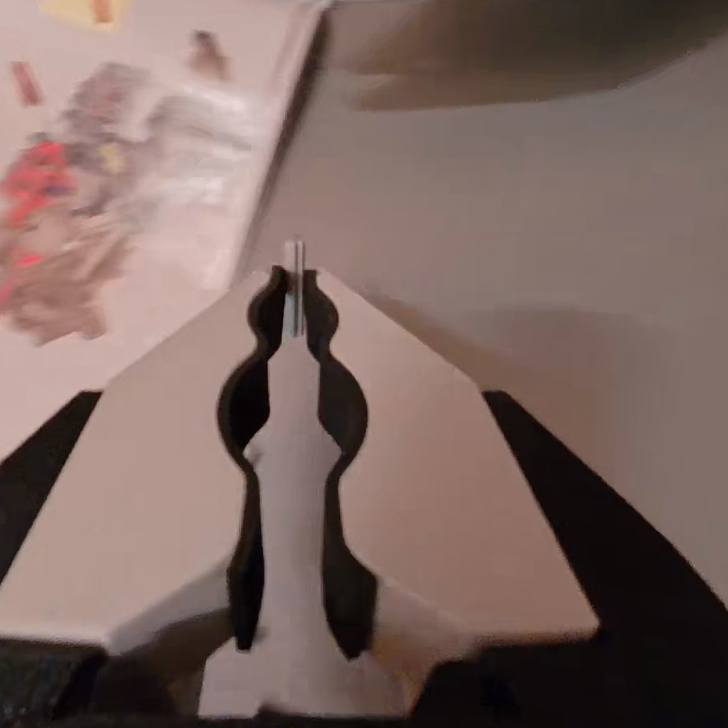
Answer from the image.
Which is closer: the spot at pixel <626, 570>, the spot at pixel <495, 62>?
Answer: The spot at pixel <626, 570>.
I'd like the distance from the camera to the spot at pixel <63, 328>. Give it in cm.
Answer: 22.0 cm.
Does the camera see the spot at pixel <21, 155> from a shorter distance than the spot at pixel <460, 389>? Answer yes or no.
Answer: No.
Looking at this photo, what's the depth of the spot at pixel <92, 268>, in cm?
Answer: 22.2 cm.
